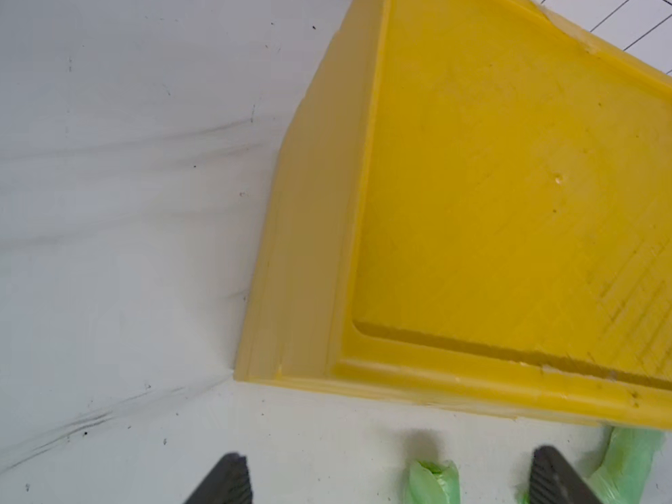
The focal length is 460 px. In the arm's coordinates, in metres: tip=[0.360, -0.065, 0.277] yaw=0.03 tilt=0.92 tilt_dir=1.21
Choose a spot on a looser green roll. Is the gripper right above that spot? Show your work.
Looser green roll: at (432, 498)
Spot straight below the gripper: (210, 415)
Gap right in the image ≈ 0.154 m
Gap up in the image ≈ -0.054 m
Image right, in the arm's axes = (cos(yaw), sin(yaw)) = (cos(0.03), sin(0.03)) = (1.000, 0.030)
Image up, in the arm's axes = (-sin(yaw), cos(yaw)) = (-0.030, 1.000)
Move = gap right × image right + gap up × image up = 0.154 × (1.000, 0.030) + (-0.054) × (-0.030, 1.000) = (0.156, -0.049) m
Target = tip + move = (0.360, -0.065) + (0.156, -0.049) = (0.516, -0.114) m
Distance to move = √(0.156² + (-0.049)²) = 0.164 m
Lined up (within 0.02 m)? 0.164 ≥ 0.02, so no
